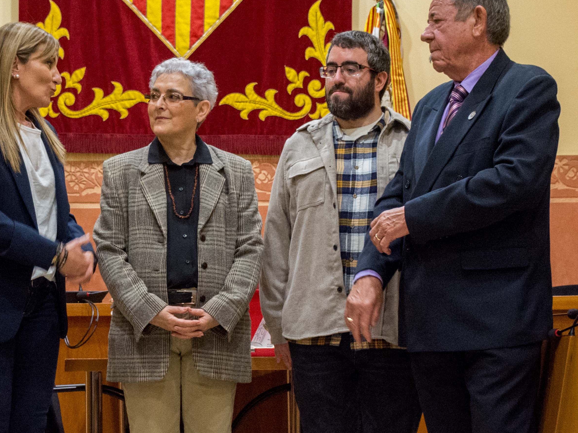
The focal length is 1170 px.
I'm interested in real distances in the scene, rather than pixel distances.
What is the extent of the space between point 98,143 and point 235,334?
9.81 ft

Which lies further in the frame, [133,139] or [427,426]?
[133,139]

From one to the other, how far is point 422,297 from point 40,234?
0.96 meters

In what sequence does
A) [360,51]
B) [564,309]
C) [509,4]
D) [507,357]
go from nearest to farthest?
[507,357], [360,51], [564,309], [509,4]

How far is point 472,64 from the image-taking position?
3004mm

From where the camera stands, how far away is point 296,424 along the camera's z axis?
11.5 ft

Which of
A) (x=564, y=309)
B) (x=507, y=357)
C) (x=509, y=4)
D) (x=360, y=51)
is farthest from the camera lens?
(x=509, y=4)

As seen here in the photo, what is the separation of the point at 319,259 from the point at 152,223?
457 mm

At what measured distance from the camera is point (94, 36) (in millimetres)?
5948

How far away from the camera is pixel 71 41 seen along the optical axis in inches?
233

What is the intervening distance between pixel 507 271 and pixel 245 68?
136 inches

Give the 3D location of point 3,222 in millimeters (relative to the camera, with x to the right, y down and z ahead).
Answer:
(-698, 14, 2810)

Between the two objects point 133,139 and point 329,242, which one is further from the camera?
point 133,139

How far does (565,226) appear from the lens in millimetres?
6030

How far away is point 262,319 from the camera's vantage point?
14.6 feet

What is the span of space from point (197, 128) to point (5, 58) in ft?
5.51

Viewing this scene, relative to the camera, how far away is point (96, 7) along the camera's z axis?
5959mm

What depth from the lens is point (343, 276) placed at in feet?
10.3

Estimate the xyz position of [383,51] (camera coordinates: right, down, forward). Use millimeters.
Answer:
(252, -449, 3242)

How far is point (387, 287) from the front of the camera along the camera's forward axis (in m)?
3.05

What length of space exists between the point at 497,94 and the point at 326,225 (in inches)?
23.3

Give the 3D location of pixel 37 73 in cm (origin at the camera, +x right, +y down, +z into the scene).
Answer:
(-66, -38, 303)
